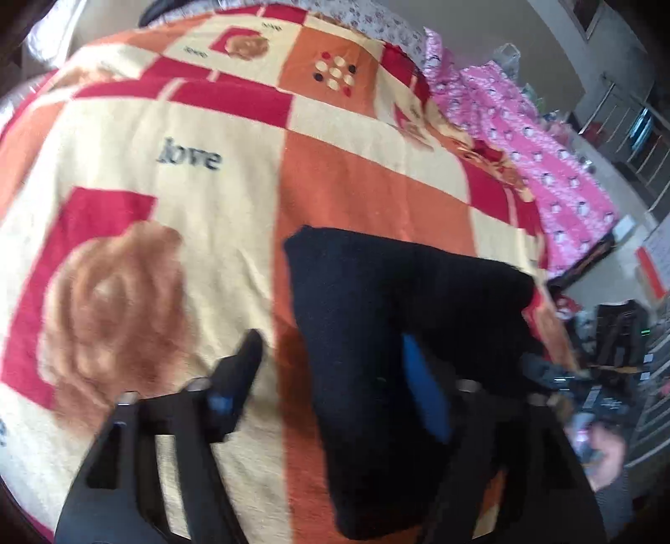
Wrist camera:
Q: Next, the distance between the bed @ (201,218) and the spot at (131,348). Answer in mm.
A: Estimated: 97 millimetres.
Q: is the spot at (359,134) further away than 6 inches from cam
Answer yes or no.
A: Yes.
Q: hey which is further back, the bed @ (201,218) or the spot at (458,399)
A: The bed @ (201,218) is more distant.
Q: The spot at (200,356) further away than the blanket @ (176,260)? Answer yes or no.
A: No.
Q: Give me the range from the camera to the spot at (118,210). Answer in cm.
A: Its depth is about 13.1 centimetres.
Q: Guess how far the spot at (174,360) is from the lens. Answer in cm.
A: It's roughly 10.7 centimetres from the lens.
